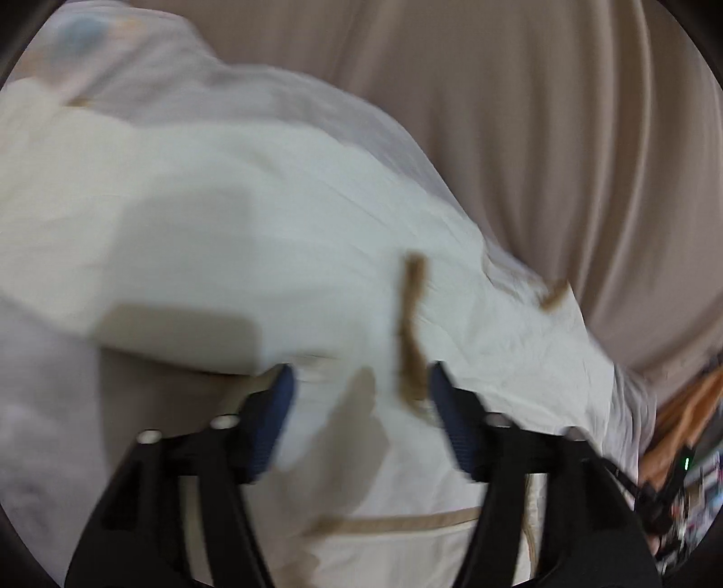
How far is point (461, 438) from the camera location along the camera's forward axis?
81 millimetres

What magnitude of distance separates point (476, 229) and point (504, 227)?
0.198 feet

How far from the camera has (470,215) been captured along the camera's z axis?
380 mm

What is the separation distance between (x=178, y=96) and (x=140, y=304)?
0.29 m

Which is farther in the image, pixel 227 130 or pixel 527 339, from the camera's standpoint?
pixel 527 339

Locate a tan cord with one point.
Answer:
(411, 326)

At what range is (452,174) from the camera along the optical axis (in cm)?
34.5

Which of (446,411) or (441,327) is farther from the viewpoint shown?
(441,327)

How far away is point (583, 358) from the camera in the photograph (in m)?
0.35

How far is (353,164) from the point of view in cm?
20.5

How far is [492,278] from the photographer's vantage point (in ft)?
1.19

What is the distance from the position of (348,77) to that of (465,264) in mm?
284

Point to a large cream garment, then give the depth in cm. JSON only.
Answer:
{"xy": [225, 217], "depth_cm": 13.9}

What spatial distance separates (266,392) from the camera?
9.1 centimetres

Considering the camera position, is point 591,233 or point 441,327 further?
point 591,233

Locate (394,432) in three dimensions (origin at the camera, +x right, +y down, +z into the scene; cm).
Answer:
(2.1, 8.3, 15.6)

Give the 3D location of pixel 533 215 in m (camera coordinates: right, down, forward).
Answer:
(0.247, -0.115, 0.333)

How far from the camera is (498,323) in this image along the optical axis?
0.899 feet

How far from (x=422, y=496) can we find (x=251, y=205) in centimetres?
20.7
